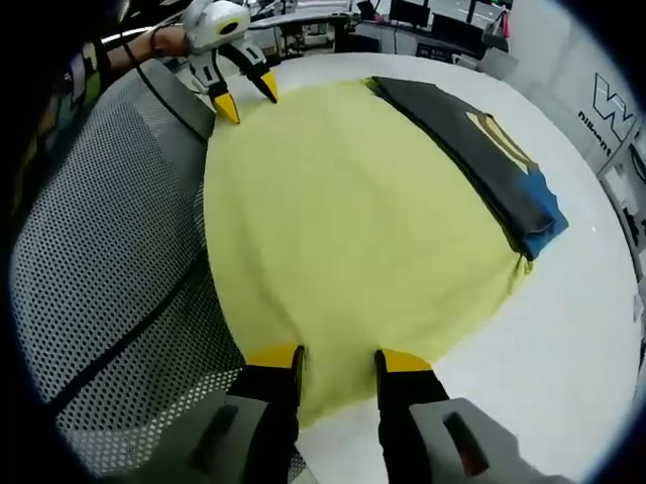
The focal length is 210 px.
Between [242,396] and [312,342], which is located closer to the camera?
[242,396]

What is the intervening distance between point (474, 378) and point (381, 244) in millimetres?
121

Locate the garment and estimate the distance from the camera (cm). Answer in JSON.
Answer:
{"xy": [485, 151], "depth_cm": 19.5}

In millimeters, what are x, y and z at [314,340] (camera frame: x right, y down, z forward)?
(-13, 53, 120)

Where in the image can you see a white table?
(575,333)

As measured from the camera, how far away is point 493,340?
11.5 centimetres

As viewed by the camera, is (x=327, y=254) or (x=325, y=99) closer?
(x=327, y=254)

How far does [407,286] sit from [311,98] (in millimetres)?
267

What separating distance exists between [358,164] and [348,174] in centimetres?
1.6

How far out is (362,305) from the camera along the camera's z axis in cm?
12.8

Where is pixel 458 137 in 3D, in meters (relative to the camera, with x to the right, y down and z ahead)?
(0.150, -0.140, 0.201)

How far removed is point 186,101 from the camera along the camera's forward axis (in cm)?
17.5

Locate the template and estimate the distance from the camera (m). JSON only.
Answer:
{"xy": [342, 202], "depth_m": 0.160}

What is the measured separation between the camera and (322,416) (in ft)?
0.327

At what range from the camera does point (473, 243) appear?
0.147m

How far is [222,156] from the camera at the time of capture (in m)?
0.189

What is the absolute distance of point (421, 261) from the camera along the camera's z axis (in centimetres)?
14.0

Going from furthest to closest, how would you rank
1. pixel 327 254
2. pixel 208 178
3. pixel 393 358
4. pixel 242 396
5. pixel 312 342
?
pixel 208 178 > pixel 327 254 > pixel 312 342 > pixel 393 358 > pixel 242 396

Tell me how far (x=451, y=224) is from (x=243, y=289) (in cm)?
16.4

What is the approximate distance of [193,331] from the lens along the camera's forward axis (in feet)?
0.395
